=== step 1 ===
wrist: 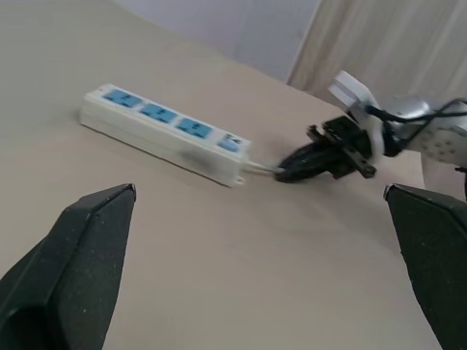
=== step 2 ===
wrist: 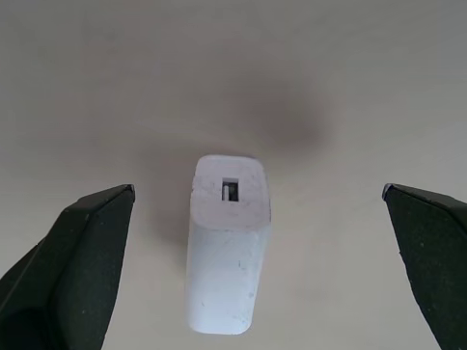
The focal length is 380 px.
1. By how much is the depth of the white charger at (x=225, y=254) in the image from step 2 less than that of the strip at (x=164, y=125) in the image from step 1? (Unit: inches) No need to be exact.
11
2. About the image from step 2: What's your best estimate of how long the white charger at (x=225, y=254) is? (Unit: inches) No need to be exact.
2
